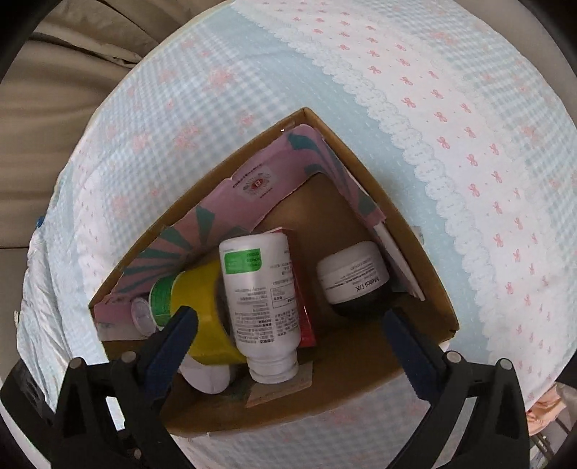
The direct distance between the white-and-dark jar seen at (355, 278) and the green label seen at (243, 261) works out to 0.08 metres.
Along the optical axis, pixel (304, 174) is offset behind the white-and-dark jar seen at (355, 278) by 0.04 metres.
The camera is separated from the cardboard box seen at (401, 231) by 0.11 metres.
Of the yellow tape roll seen at (206, 310) and the red carton seen at (305, 307), the one farther from the camera is the red carton.
Looking at pixel (298, 240) and the green label seen at (243, 261), the one further back is pixel (298, 240).
The red carton seen at (305, 307) and the yellow tape roll seen at (206, 310) are 0.08 metres apart.
